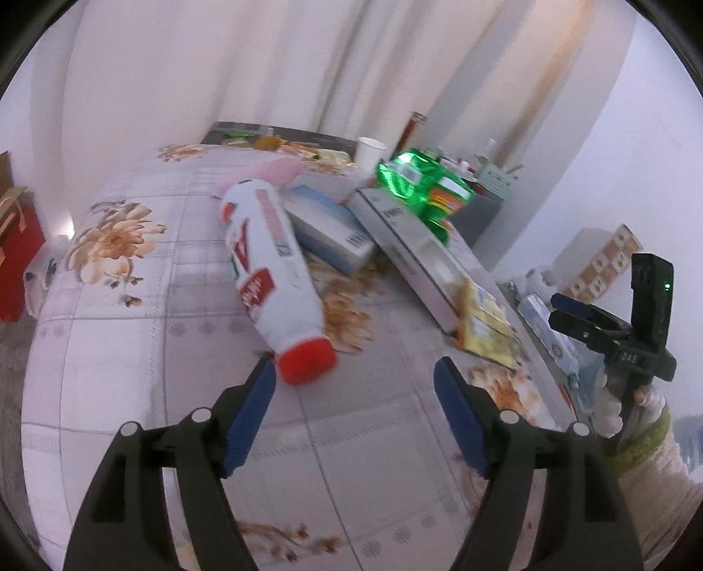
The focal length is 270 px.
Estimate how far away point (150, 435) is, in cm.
6.1
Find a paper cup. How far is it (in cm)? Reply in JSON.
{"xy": [369, 152], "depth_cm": 59.7}
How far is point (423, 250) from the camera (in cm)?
29.1
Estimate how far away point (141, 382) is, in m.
0.147
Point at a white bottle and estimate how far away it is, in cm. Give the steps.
Location: (268, 268)
Endpoints: (238, 297), (308, 269)
Apparent size = √((308 − 238)² + (297 − 269)²) = 75 px
True size ≈ 5.7 cm
Distance from the camera = focal length × true size ÷ apparent size = 270 × 5.7 ÷ 75 = 20.5 cm
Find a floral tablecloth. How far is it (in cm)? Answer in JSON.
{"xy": [132, 343], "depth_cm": 16.0}
